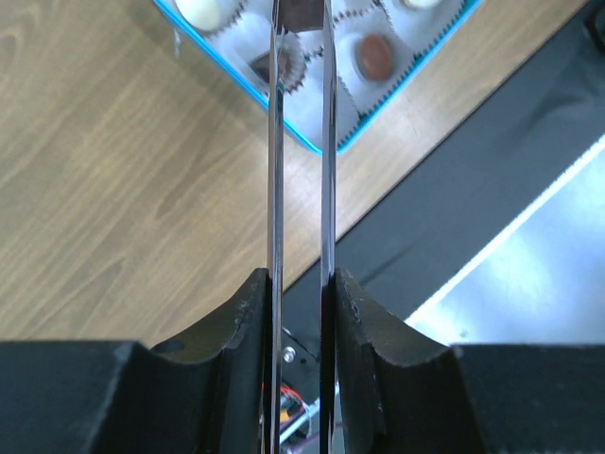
Q: In the camera image, does the white chocolate at (209, 16) fail to be on the gripper's right?
Options: no | yes
A: yes
Q: Compared with panning left, does panning the camera right carry less or more chance of the white chocolate at (209, 16) blocking the middle of the view?
Options: more | less
A: less
